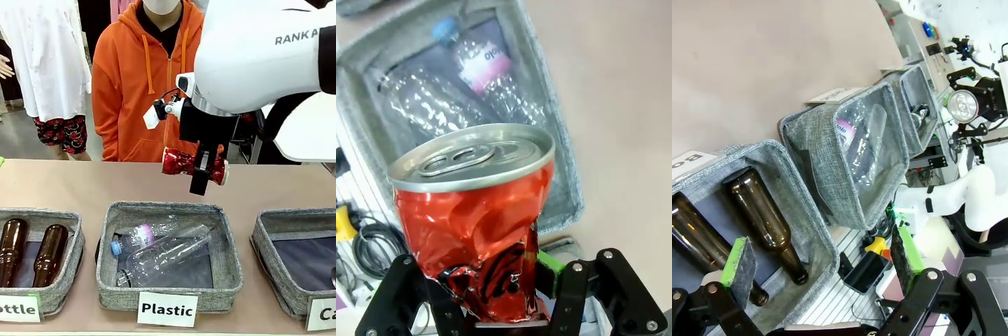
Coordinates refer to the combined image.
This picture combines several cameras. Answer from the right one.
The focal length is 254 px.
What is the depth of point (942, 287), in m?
0.089
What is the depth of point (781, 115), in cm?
43.9
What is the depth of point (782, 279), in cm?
37.6
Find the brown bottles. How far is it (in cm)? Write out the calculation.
Pixel: (756, 220)
Edge pixels: (756, 237), (785, 220)
Span in the image = sqrt((785 - 756)**2 + (237 - 220)**2) = 34 px
True span ~ 4.7 cm
Distance from the camera = focal length * true span / span in the image = 254 * 4.7 / 34 = 35.1 cm
